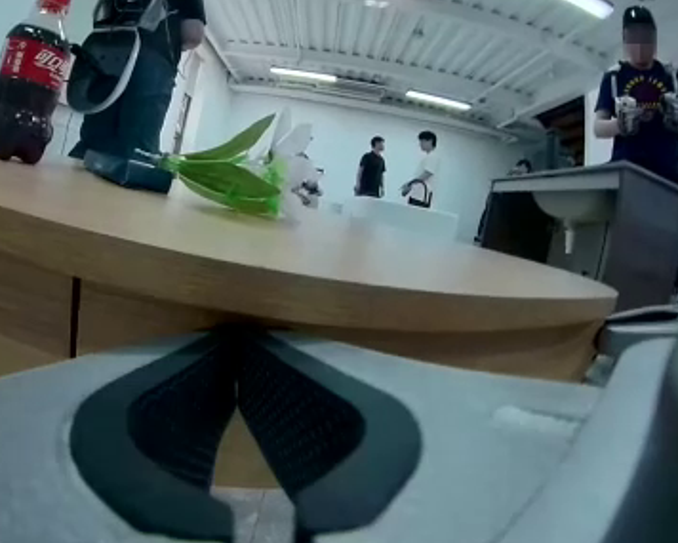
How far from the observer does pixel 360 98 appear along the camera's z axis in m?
4.793

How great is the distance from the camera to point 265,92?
4.652m

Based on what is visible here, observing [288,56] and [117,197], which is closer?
[117,197]

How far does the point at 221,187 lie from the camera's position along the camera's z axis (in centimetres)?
19.0

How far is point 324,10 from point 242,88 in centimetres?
247.9

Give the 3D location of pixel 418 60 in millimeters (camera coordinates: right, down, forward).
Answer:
(1488, -3178, 3932)

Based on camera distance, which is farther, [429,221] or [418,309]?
[429,221]

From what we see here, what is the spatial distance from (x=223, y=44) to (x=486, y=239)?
4974 millimetres

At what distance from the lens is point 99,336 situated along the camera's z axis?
83mm

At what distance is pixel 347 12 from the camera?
9.315 ft

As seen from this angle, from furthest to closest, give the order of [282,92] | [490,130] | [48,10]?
1. [490,130]
2. [282,92]
3. [48,10]

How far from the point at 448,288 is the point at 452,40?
4.663 metres

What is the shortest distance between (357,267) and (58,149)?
221.3cm

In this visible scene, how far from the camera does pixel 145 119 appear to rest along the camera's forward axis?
0.956 metres

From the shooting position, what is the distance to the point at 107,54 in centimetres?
68.0

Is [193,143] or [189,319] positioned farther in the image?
[193,143]

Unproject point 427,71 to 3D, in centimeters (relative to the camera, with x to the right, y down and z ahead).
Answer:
(167.8, -310.6, 415.5)

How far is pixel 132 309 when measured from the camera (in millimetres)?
84

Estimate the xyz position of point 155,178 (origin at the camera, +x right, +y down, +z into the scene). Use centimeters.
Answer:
(-13.6, -6.6, 17.8)

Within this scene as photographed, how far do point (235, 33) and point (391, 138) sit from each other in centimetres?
337.8

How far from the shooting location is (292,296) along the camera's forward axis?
0.288 feet

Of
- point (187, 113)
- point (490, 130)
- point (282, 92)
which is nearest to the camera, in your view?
point (187, 113)
